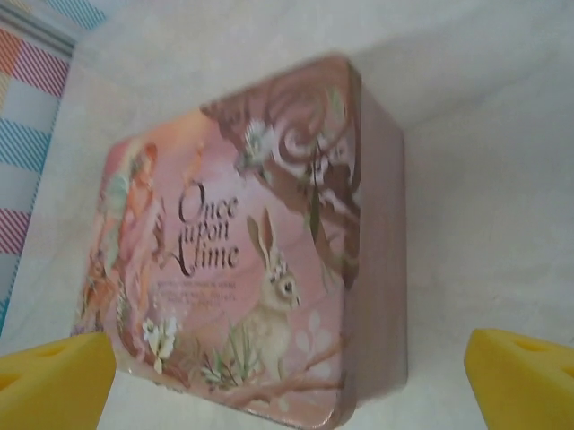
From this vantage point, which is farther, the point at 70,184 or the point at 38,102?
the point at 38,102

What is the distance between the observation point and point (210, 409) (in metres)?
0.287

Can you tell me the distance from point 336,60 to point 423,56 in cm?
10.0

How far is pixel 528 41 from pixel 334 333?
200 millimetres

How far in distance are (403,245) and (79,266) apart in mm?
459

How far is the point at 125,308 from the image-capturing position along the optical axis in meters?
0.243

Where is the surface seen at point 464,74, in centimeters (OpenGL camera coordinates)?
(11.4, 8.9, -22.0)

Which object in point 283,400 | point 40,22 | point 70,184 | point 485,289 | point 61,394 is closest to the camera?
point 61,394

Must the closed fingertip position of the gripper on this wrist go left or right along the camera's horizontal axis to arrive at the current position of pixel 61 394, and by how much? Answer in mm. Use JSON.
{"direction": "left", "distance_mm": 49}

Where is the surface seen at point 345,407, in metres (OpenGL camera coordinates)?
(0.025, -0.077, -0.141)

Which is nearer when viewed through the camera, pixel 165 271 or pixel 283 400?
pixel 283 400

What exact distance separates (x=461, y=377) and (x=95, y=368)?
179 mm

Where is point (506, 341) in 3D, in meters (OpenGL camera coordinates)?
(0.051, -0.029, -0.080)

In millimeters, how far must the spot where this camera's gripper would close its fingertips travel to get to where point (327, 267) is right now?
64

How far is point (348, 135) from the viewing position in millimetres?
163

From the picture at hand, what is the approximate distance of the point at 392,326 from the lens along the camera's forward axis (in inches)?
7.34

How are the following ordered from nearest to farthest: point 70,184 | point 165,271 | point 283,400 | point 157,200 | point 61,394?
point 61,394 → point 283,400 → point 165,271 → point 157,200 → point 70,184

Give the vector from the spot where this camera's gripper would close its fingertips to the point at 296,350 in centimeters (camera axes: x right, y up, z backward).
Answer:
(0.4, -2.3, -5.9)

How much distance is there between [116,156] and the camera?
0.302 m

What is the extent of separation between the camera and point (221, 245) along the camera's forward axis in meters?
0.195

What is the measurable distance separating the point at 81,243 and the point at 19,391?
19.85 inches

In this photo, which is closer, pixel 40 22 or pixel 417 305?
pixel 417 305

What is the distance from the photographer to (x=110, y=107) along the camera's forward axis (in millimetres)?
550

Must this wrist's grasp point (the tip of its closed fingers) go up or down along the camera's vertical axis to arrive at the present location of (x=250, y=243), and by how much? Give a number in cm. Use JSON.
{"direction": "up", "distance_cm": 2.1}

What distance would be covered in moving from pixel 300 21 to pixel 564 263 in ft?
0.931

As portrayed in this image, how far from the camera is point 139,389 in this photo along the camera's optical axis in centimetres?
34.9

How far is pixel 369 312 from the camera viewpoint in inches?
6.39
